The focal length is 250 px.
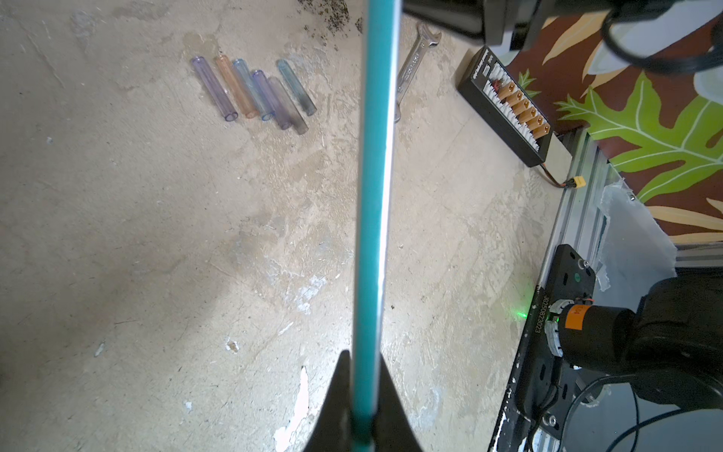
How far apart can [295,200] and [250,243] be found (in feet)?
0.150

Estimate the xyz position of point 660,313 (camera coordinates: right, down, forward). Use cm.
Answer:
(25.1, 7.0, 21.0)

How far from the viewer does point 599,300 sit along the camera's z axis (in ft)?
1.139

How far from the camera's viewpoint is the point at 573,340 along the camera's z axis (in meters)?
0.264

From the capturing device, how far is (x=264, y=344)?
0.598 ft

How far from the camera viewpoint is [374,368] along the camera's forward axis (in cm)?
6.1

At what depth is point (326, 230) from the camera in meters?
0.214

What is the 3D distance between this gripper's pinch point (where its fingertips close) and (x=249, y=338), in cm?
11.8

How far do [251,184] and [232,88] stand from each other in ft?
0.245

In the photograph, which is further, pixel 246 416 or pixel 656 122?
pixel 656 122

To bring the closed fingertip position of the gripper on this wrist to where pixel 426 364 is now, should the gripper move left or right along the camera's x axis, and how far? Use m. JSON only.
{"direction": "right", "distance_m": 0.061}

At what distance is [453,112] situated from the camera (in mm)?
298

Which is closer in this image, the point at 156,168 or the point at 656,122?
the point at 156,168

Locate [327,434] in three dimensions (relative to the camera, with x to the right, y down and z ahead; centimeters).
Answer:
(-0.8, 4.7, 6.0)

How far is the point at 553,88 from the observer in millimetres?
394

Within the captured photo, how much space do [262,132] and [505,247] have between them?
0.281m

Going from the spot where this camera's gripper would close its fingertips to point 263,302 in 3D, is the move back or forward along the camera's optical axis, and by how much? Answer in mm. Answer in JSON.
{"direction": "forward", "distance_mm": 91}

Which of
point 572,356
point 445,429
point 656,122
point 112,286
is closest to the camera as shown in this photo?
point 112,286

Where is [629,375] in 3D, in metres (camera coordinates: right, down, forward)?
(0.239, 0.126, 0.224)

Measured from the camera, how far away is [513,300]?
287mm

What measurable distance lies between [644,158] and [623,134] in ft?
0.170

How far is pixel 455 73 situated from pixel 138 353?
1.270 ft

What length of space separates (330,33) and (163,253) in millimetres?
232

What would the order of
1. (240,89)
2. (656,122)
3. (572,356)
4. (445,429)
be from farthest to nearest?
(656,122) → (572,356) → (445,429) → (240,89)

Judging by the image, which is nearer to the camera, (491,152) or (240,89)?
(240,89)

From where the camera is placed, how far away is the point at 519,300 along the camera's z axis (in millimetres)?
292

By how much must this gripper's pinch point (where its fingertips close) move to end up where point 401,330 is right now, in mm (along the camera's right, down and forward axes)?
(38, 39, 132)
